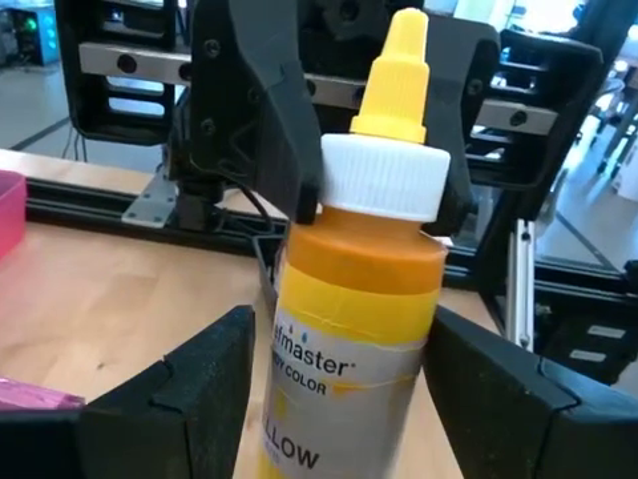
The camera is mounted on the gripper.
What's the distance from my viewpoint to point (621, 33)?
393 millimetres
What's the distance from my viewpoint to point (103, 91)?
159 millimetres
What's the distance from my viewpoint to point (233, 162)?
142 millimetres
